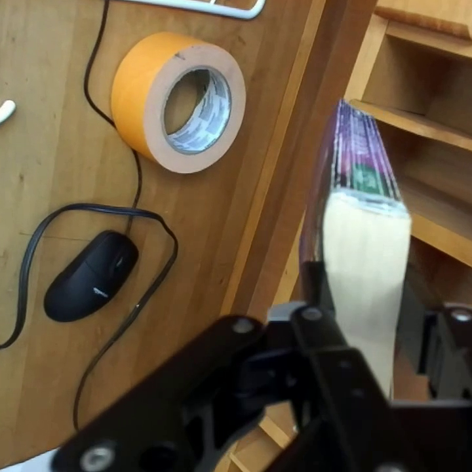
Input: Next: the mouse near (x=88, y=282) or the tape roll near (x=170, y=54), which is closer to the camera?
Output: the tape roll
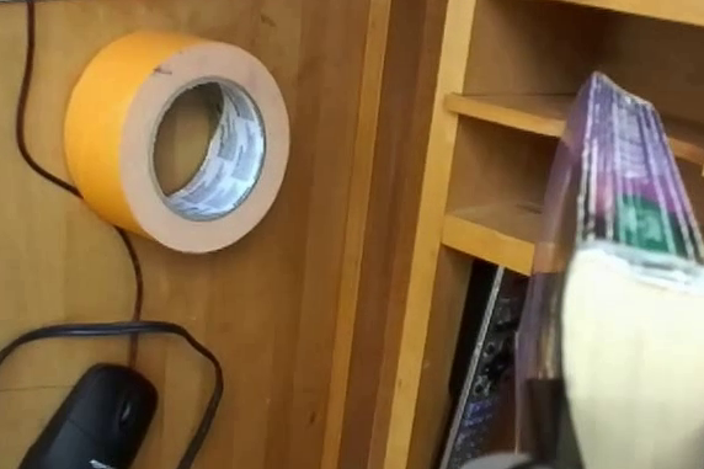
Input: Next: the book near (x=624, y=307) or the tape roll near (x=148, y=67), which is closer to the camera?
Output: the book
